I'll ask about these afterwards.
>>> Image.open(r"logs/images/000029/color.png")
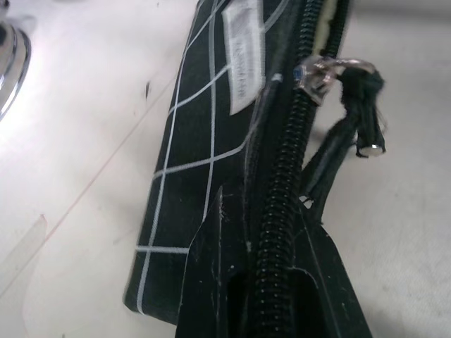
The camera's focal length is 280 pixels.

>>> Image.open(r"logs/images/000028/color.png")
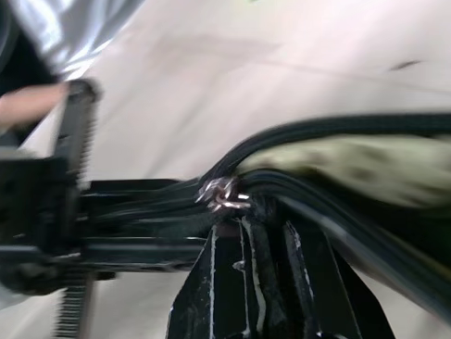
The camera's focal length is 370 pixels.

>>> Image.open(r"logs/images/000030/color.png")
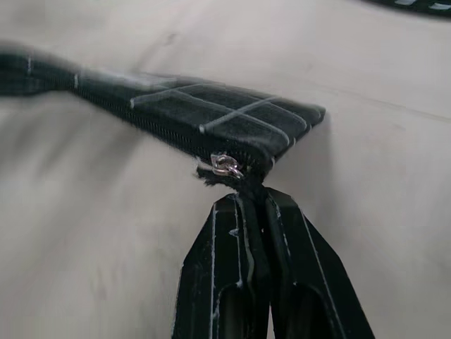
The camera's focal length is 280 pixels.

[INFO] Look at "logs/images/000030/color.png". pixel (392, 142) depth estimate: 15.7 cm
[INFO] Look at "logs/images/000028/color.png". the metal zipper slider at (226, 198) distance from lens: 9.0 cm
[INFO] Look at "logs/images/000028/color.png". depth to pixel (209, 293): 6.2 cm
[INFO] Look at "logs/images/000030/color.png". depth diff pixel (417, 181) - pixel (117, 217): -2.8 cm
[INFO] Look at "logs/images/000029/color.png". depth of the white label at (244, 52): 11.4 cm
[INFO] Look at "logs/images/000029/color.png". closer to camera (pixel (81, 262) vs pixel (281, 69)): Pixel (281, 69)
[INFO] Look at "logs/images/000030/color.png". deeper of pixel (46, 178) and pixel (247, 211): Pixel (46, 178)
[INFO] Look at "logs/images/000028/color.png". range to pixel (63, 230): 12.3 cm
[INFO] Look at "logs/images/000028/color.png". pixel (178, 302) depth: 6.5 cm
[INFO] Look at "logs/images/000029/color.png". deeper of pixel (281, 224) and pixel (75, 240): Pixel (75, 240)
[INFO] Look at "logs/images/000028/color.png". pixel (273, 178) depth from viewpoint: 8.1 cm
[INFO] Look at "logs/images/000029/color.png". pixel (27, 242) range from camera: 18.7 cm
